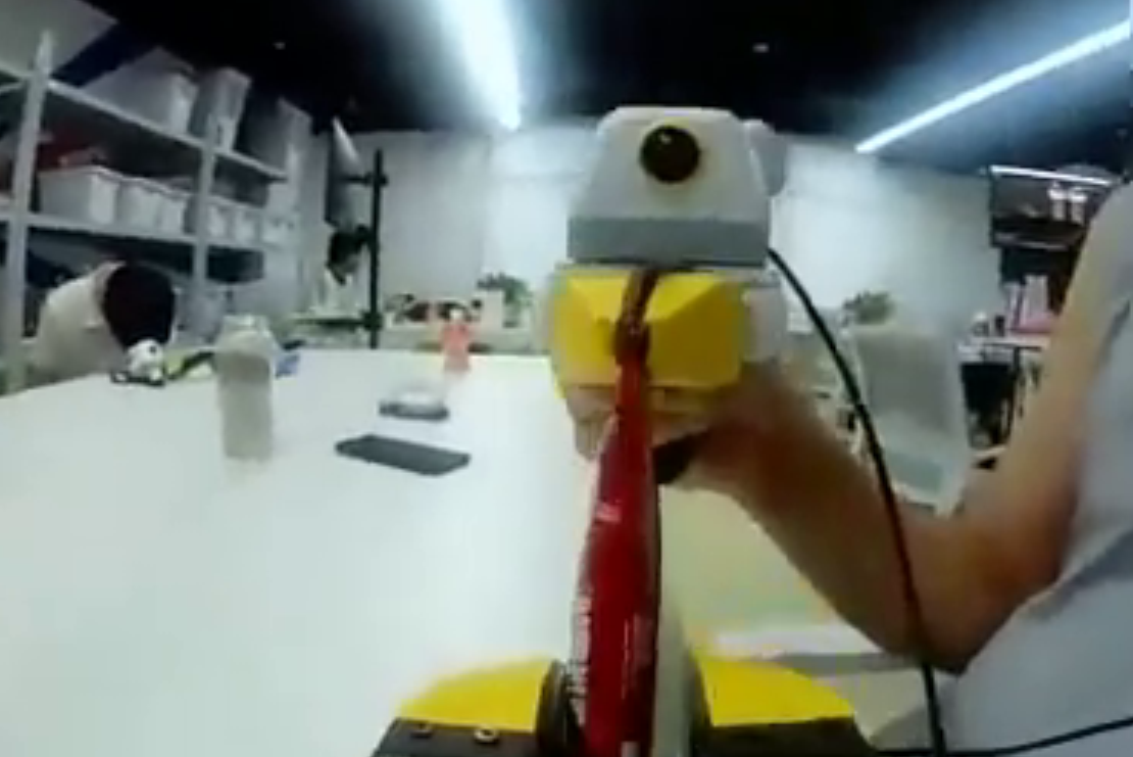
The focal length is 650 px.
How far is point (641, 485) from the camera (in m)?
0.113
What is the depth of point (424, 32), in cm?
354.7
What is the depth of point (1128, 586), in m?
0.222
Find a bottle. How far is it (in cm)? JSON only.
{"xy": [246, 390], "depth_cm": 65.5}
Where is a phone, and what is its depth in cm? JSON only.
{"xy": [399, 452], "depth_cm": 73.4}
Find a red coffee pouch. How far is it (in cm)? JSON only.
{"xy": [610, 632], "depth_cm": 9.8}
